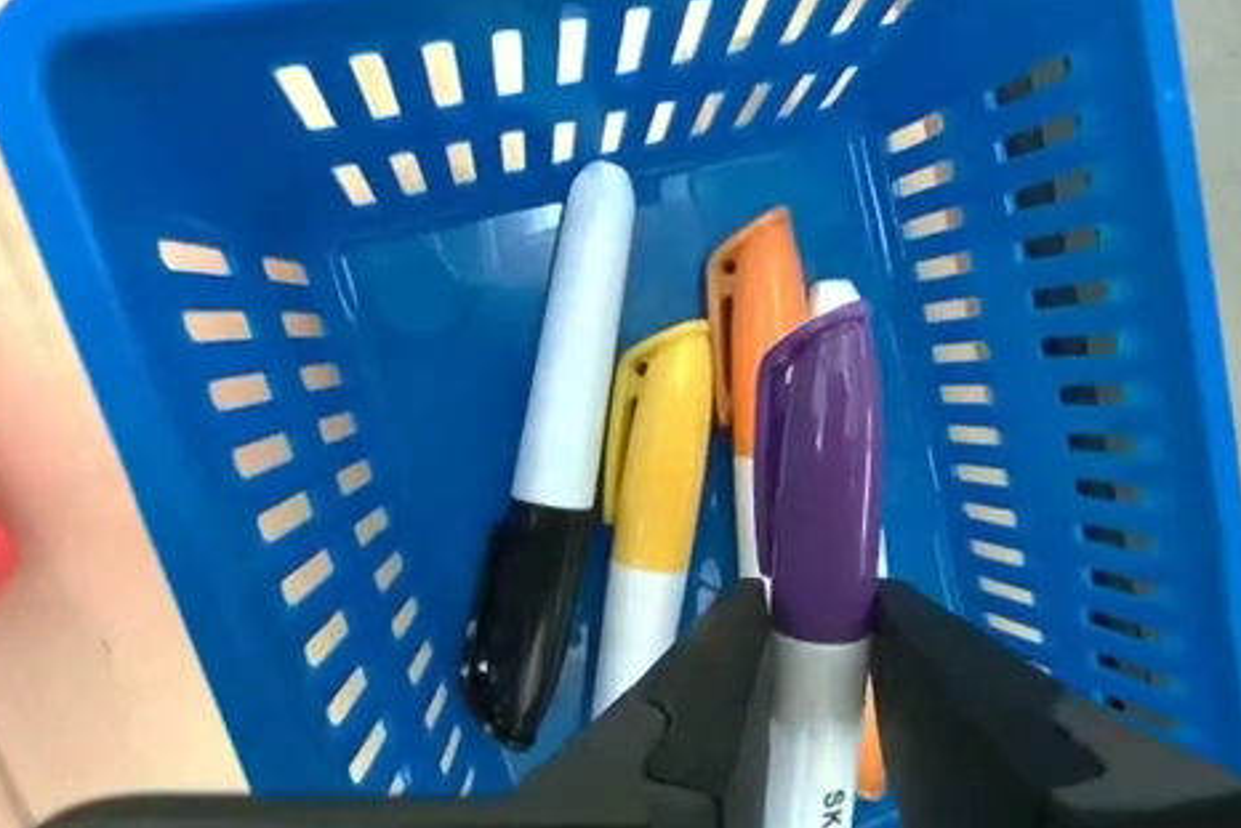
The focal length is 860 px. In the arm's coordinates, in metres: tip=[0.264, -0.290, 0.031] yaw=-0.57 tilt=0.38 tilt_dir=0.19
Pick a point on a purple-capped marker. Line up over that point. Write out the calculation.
Purple-capped marker: at (810, 483)
Spot straight below the gripper: (817, 605)
Gap right in the picture ≈ -0.005 m
Gap up in the picture ≈ 0.017 m
Picture right, in the arm's axes = (cos(yaw), sin(yaw)) = (cos(-0.57), sin(-0.57)) = (0.842, -0.540)
Picture up, in the arm's axes = (-sin(yaw), cos(yaw)) = (0.540, 0.842)
Move = gap right × picture right + gap up × picture up = -0.005 × (0.842, -0.540) + 0.017 × (0.540, 0.842) = (0.005, 0.017) m
Goal = tip + move = (0.264, -0.290) + (0.005, 0.017) = (0.269, -0.273) m
Length of the move = √(0.005² + 0.017²) = 0.018 m
Lined up already (within 0.02 m)? 0.018 < 0.02, so yes
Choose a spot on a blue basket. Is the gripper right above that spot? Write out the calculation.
Blue basket: at (1093, 323)
Spot straight below the gripper: (817, 605)
Gap right in the picture ≈ 0.039 m
Gap up in the picture ≈ 0.036 m
Picture right, in the arm's axes = (cos(yaw), sin(yaw)) = (cos(-0.57), sin(-0.57)) = (0.842, -0.540)
Picture up, in the arm's axes = (-sin(yaw), cos(yaw)) = (0.540, 0.842)
Move = gap right × picture right + gap up × picture up = 0.039 × (0.842, -0.540) + 0.036 × (0.540, 0.842) = (0.052, 0.009) m
Goal = tip + move = (0.264, -0.290) + (0.052, 0.009) = (0.316, -0.281) m
Length of the move = √(0.052² + 0.009²) = 0.053 m
Lined up (within 0.02 m)? 0.053 ≥ 0.02, so no
